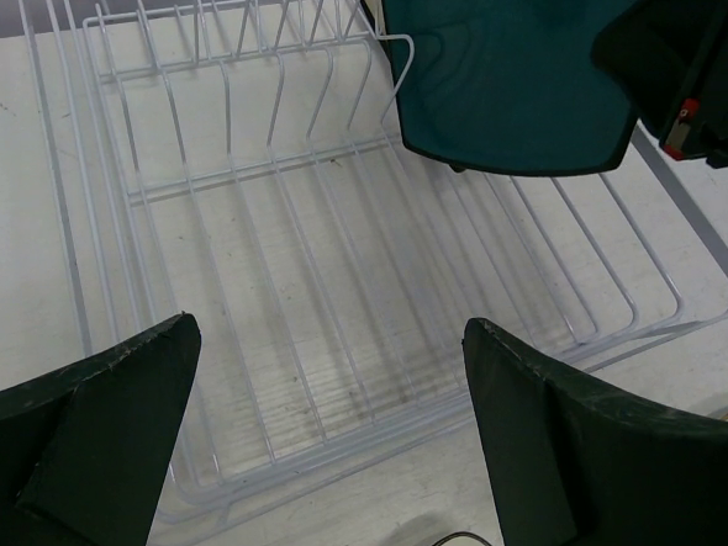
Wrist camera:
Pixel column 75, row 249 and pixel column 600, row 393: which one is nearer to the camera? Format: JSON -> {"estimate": "pixel column 600, row 393"}
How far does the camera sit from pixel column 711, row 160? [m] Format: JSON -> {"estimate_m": 0.161}
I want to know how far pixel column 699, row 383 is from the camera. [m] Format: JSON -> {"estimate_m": 0.353}
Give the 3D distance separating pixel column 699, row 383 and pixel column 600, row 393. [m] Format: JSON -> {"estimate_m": 0.338}
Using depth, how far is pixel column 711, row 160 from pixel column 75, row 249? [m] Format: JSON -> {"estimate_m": 0.333}
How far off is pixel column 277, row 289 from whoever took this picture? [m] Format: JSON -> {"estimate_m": 0.320}
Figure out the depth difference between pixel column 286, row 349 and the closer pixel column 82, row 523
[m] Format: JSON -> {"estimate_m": 0.221}
